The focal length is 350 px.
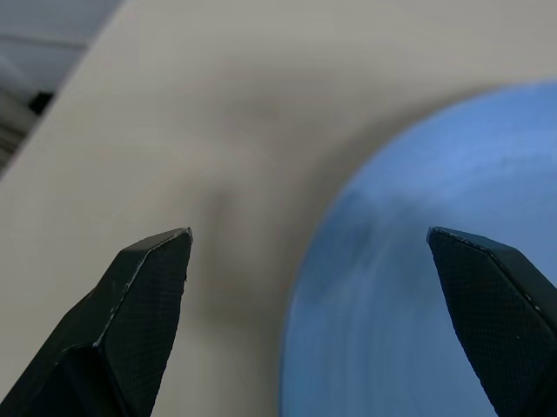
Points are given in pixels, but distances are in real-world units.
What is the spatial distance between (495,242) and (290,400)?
0.07 m

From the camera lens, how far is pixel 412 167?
130 mm

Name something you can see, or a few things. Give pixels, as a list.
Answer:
- plate (434,304)

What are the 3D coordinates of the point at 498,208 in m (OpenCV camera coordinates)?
(0.087, -0.001, 0.134)

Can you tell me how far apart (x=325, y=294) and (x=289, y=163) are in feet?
0.20

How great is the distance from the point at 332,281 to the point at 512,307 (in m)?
0.06

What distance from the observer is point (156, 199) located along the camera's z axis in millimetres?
149

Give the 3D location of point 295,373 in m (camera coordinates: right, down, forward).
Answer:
(0.005, 0.050, 0.105)

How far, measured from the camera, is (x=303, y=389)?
0.344ft

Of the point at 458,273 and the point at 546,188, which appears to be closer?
the point at 458,273

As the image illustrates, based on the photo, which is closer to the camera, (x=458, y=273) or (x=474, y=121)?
(x=458, y=273)

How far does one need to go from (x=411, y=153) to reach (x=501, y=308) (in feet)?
0.24

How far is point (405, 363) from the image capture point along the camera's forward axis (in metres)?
0.12

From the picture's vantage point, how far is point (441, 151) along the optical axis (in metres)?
0.13

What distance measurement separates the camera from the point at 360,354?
11.4 centimetres

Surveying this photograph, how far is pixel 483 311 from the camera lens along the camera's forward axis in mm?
76

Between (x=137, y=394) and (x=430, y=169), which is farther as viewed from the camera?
(x=430, y=169)

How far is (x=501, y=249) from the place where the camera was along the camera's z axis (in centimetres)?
7.7
